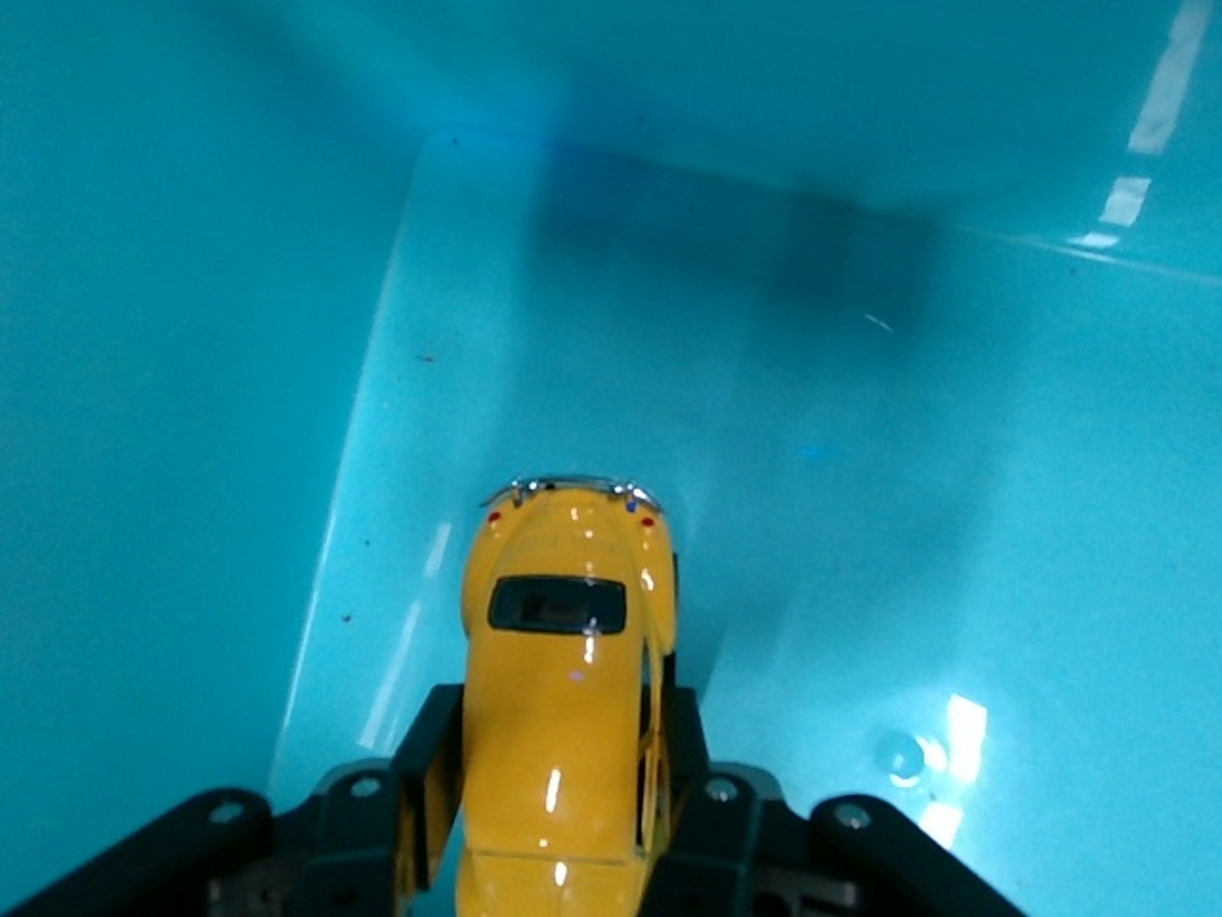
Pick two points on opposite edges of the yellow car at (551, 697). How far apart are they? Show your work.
True size ~ 4.0 cm
Opposite edges: (463, 697), (669, 699)
Size in pixels = sqrt((669 - 463)**2 + (699 - 697)**2) = 206 px
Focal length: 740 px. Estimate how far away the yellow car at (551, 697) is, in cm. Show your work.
Depth = focal length * true size / size in pixels = 740 * 4.0 / 206 = 14.4 cm
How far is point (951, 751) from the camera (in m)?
0.16
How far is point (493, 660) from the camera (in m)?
0.14
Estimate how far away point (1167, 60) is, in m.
0.10
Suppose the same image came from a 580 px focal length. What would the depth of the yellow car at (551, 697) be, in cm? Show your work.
Depth = focal length * true size / size in pixels = 580 * 4.0 / 206 = 11.3 cm
